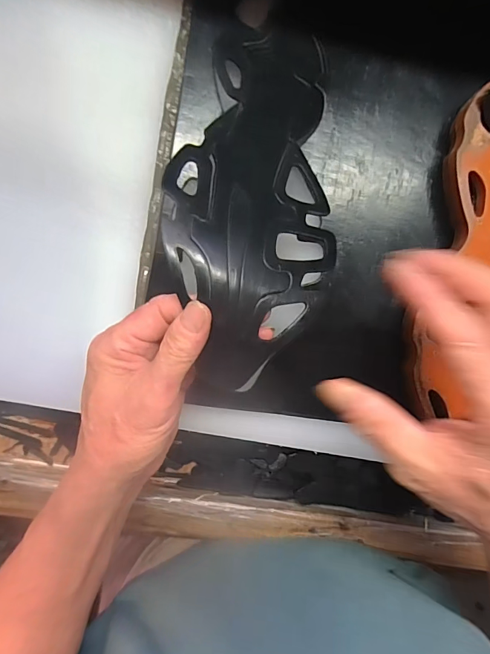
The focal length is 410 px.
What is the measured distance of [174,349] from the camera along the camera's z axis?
22.7cm

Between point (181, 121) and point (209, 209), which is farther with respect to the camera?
point (181, 121)

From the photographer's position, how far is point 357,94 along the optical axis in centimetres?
30.6

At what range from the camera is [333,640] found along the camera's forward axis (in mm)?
225

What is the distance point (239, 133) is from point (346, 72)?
4.26 inches

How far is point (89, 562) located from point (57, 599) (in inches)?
1.00

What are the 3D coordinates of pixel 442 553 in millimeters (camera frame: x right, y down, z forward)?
(166, 190, 342)

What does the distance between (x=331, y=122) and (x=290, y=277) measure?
0.460ft

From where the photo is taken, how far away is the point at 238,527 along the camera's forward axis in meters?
0.330

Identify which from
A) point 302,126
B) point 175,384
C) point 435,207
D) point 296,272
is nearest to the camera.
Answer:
point 175,384

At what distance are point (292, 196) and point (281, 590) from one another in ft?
0.855

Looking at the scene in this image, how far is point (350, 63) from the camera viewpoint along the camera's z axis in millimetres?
303

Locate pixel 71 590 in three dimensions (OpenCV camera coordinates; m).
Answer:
(-0.107, 0.162, 0.250)

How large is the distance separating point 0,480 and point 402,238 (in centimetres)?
36.0

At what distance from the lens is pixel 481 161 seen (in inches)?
11.59

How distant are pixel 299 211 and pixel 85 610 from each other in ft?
0.968

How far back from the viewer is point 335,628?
23.3 cm

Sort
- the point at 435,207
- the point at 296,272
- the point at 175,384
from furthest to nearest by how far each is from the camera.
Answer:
the point at 435,207, the point at 296,272, the point at 175,384

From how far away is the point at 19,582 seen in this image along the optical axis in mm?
240

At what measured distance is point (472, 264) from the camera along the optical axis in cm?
20.3

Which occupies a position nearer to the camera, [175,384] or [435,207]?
[175,384]

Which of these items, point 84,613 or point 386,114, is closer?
point 84,613

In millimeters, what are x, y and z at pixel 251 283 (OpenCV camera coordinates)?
(4, -25, 239)
